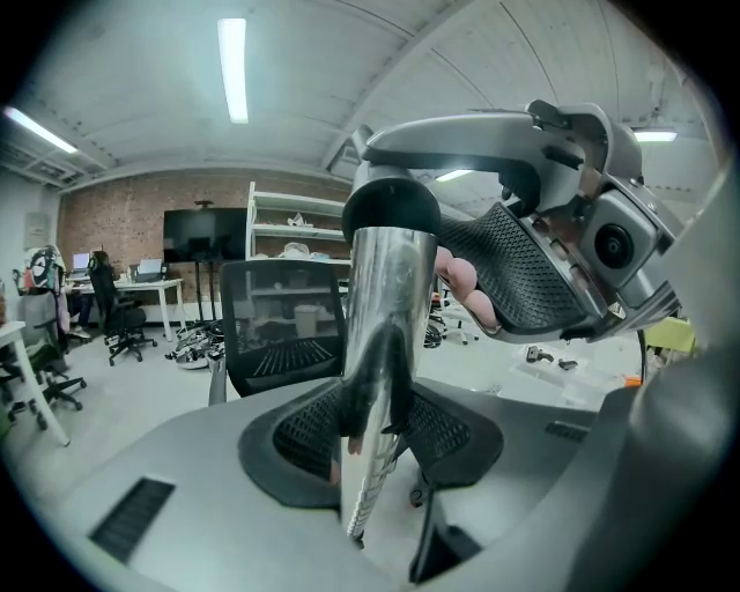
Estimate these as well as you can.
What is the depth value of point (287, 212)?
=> 106.8 in
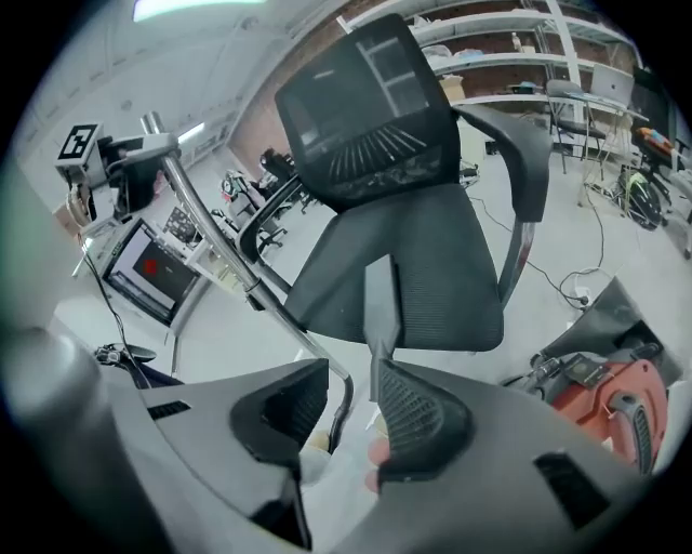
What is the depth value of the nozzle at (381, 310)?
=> 10.3 in
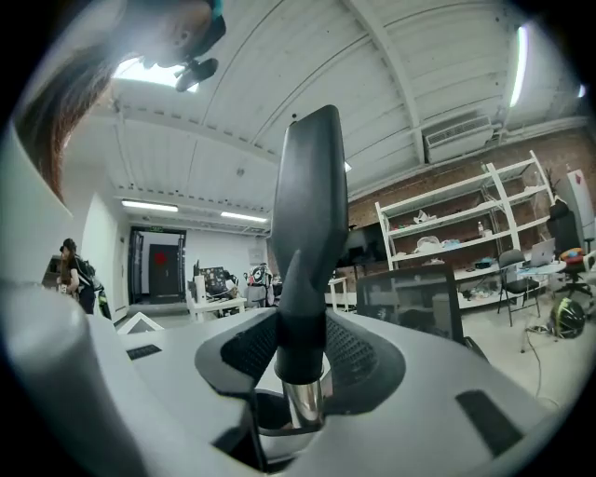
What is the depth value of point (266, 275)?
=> 94.2 in
